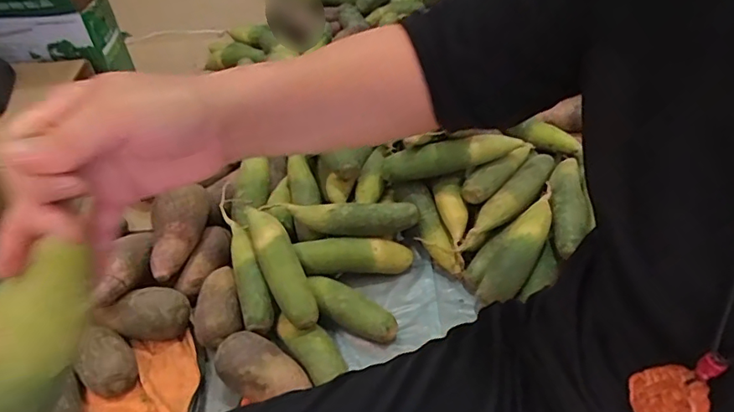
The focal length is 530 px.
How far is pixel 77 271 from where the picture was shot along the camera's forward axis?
0.889 ft

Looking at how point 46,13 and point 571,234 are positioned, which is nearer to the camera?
point 571,234

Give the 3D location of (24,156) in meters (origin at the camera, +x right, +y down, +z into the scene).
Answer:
(-0.157, -0.023, 0.244)

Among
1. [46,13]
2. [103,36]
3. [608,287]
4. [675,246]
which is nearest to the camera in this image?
[675,246]

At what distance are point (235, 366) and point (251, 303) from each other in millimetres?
101

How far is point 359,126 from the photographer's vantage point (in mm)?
368

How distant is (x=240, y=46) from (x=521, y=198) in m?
0.839

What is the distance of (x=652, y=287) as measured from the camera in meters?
0.258

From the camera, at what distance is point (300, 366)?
74.2 cm

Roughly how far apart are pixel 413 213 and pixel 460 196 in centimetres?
8.7

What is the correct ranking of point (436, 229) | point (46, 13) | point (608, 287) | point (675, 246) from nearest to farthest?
point (675, 246) → point (608, 287) → point (436, 229) → point (46, 13)

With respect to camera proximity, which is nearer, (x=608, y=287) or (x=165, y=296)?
(x=608, y=287)

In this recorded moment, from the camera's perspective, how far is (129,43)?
1529 mm

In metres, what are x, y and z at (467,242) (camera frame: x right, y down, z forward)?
(0.168, 0.061, 0.886)

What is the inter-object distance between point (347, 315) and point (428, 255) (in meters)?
0.196

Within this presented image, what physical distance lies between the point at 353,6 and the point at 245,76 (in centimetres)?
128.8

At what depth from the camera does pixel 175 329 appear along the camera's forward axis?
2.681 ft

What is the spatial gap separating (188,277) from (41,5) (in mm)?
681

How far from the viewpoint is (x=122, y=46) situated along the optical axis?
4.274 feet

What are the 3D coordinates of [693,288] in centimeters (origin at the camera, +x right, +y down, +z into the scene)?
(14.1, 3.6, 23.1)

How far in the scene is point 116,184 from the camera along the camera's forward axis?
295mm

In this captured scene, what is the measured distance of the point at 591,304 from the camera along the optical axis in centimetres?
32.6

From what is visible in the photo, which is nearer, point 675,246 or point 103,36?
point 675,246
